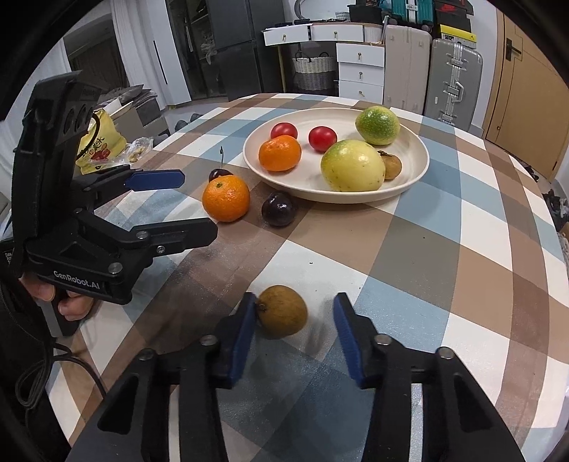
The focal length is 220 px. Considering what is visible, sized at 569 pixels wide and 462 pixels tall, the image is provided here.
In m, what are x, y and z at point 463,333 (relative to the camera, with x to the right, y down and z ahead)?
(0.141, 0.074, 0.132)

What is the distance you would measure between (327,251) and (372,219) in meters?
0.062

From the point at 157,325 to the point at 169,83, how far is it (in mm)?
4384

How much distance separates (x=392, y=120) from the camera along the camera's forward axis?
251mm

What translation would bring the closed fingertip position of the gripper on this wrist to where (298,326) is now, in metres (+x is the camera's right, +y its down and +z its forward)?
(0.001, 0.015, 0.004)

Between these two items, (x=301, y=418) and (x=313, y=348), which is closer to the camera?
(x=301, y=418)

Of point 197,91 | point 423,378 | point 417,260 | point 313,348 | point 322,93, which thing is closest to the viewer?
point 423,378

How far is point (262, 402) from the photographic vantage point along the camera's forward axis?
4.89 inches

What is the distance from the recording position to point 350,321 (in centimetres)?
9.5

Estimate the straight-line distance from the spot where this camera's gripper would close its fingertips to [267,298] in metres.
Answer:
0.019

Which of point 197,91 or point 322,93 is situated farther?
point 197,91

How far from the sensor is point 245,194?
0.699 feet

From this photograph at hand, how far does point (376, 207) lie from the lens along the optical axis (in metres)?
0.224

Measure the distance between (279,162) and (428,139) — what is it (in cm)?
29.9

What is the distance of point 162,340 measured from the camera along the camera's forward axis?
0.156m

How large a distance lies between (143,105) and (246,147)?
2.156 m

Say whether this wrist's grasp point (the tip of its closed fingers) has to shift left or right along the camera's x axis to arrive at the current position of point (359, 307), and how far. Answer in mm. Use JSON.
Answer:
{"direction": "right", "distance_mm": 50}

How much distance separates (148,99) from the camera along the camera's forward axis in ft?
4.589

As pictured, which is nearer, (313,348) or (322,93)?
(313,348)

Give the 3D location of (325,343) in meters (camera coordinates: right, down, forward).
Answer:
(0.022, 0.071, 0.149)

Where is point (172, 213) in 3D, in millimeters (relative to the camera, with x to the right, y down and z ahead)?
(-164, -43, 257)

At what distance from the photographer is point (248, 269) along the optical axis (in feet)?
0.635

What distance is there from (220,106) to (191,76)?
3253mm

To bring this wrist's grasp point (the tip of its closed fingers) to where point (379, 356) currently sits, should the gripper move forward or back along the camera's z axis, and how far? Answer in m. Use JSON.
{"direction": "back", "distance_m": 0.057}

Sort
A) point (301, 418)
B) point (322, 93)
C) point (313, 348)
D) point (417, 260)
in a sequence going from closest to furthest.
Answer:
point (301, 418) < point (313, 348) < point (417, 260) < point (322, 93)

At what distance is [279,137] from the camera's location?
24.1cm

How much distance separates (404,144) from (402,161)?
0.037 metres
